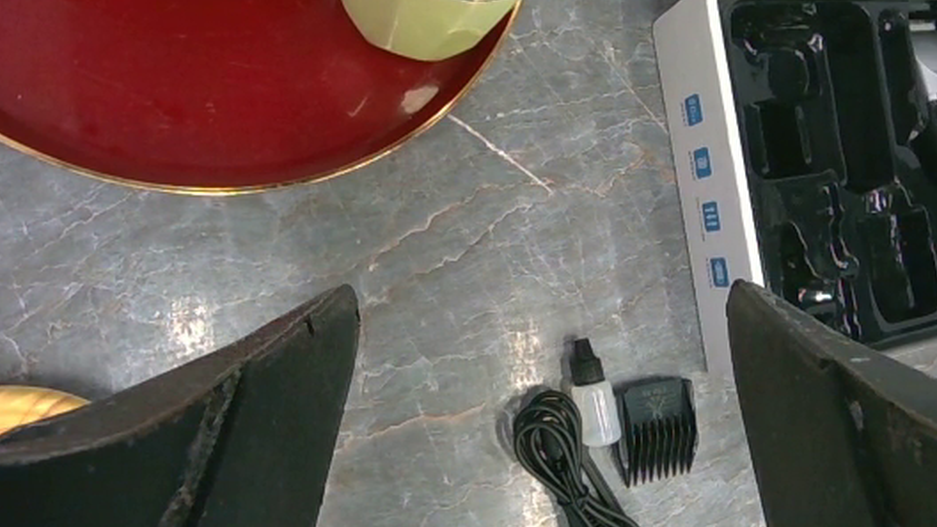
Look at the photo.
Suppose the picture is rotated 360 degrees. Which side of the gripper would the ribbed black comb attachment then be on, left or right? Right
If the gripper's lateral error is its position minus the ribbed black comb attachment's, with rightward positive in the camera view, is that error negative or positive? Negative
